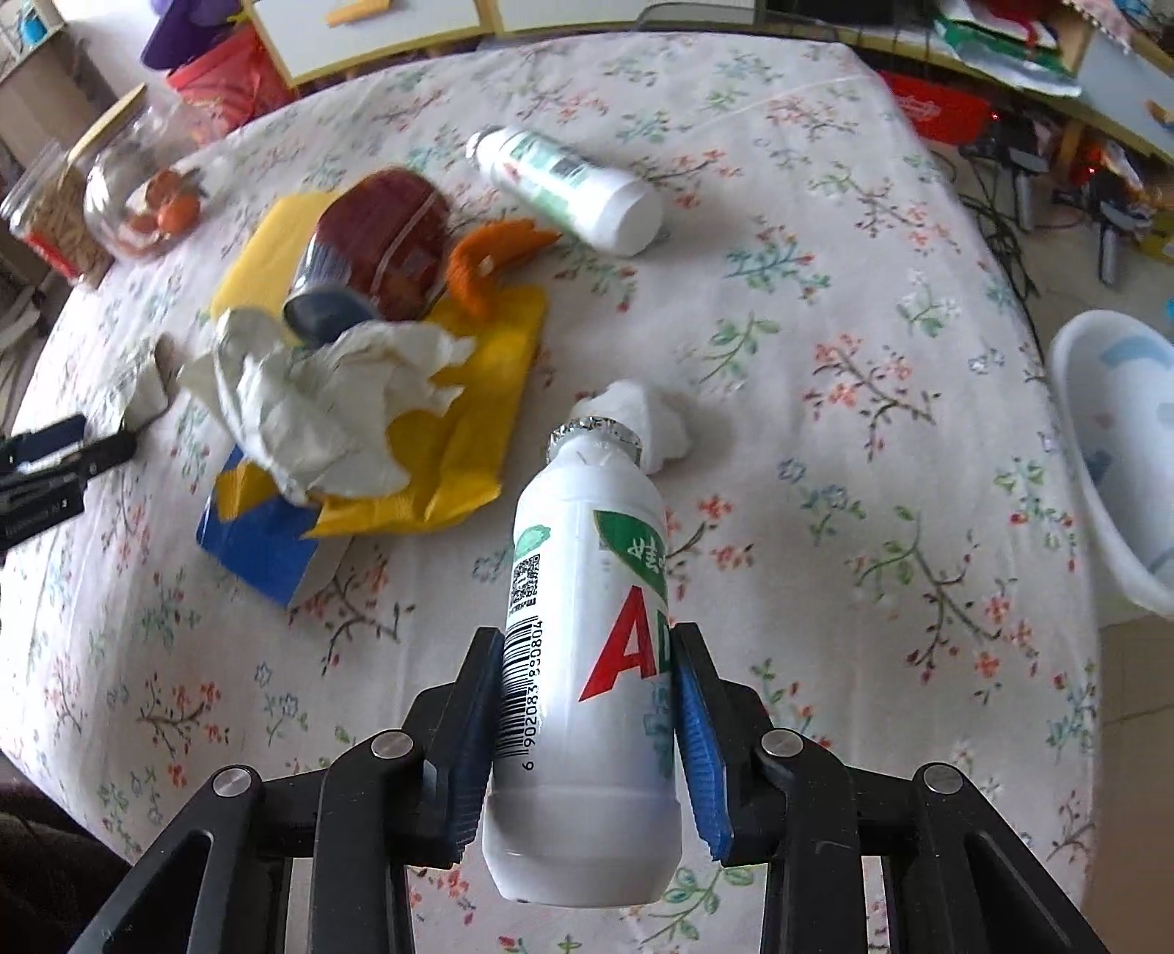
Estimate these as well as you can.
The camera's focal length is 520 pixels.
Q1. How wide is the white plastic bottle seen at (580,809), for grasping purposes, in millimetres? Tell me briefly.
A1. The estimated width of the white plastic bottle seen at (580,809) is 32 mm.

